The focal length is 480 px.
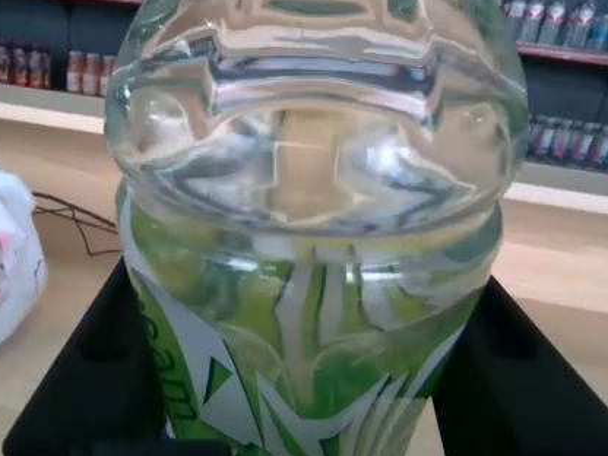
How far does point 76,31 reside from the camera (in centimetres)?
195.3

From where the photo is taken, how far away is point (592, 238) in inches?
24.49

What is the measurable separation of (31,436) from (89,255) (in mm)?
570

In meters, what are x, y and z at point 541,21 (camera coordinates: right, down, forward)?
(0.813, -0.715, 1.738)

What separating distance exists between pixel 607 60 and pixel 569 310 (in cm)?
150.3

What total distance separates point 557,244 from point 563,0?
1.482 m

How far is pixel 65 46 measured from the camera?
196.3 centimetres

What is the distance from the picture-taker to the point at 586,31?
175.3 centimetres

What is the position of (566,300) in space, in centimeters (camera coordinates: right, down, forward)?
(33.9, 9.5, 65.7)

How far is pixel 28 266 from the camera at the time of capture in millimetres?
417

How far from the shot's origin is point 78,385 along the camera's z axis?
0.072m

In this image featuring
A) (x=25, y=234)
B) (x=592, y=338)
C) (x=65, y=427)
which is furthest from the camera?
(x=592, y=338)

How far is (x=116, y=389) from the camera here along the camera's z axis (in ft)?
0.237

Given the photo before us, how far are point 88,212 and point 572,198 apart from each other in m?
0.580

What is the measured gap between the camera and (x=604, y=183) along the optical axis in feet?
1.928

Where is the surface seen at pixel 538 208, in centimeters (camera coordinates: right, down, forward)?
(28.2, -2.4, 61.0)

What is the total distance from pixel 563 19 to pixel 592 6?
95 mm

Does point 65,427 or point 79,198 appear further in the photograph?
point 79,198

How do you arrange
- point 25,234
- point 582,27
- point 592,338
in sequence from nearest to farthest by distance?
point 25,234 < point 592,338 < point 582,27

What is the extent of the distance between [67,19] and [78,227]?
1696 mm

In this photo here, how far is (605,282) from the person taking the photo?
0.645 metres

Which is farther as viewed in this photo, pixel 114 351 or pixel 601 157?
pixel 601 157
